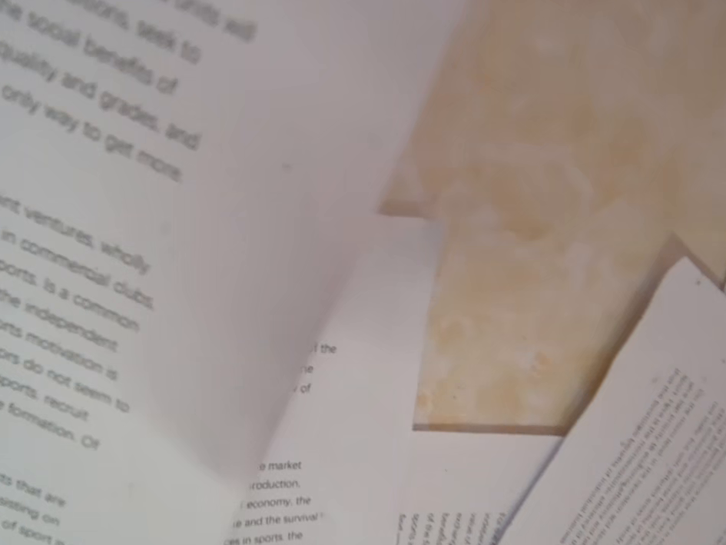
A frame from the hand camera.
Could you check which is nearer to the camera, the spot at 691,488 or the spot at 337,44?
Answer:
spot at 337,44
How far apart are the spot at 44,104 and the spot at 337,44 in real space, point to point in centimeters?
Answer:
8.1
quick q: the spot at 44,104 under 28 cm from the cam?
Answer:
yes
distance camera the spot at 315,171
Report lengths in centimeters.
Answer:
15.8
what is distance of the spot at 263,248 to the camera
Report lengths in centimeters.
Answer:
15.3
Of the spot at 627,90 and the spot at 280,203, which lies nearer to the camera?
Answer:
spot at 280,203
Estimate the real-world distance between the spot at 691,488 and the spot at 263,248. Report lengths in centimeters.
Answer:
22.6
